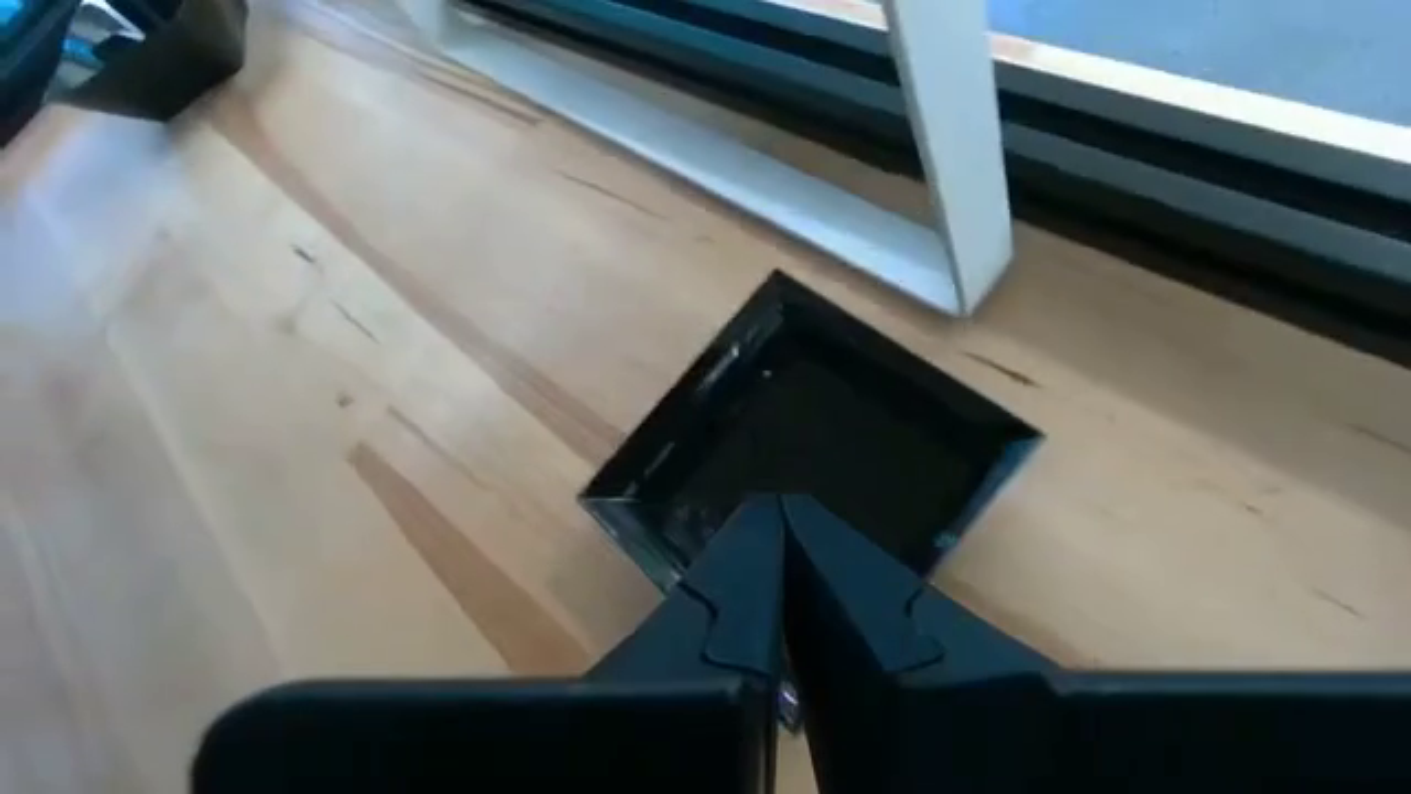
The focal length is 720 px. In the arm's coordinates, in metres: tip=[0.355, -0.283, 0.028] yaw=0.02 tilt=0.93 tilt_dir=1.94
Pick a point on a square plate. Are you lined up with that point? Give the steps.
Square plate: at (821, 451)
Going straight down, the gripper lands at: (848, 571)
Gap right in the picture ~ -0.003 m
Gap up in the picture ~ 0.024 m
Picture right, in the arm's axes = (cos(yaw), sin(yaw)) = (cos(0.02), sin(0.02)) = (1.000, 0.020)
Picture up, in the arm's axes = (-sin(yaw), cos(yaw)) = (-0.020, 1.000)
Move = gap right * picture right + gap up * picture up = -0.003 * (1.000, 0.020) + 0.024 * (-0.020, 1.000) = (-0.003, 0.024) m
Goal = tip + move = (0.355, -0.283) + (-0.003, 0.024) = (0.352, -0.259) m
Length of the move = sqrt((-0.003)**2 + 0.024**2) = 0.024 m
Lined up (within 0.02 m)? 0.024 >= 0.02, so no
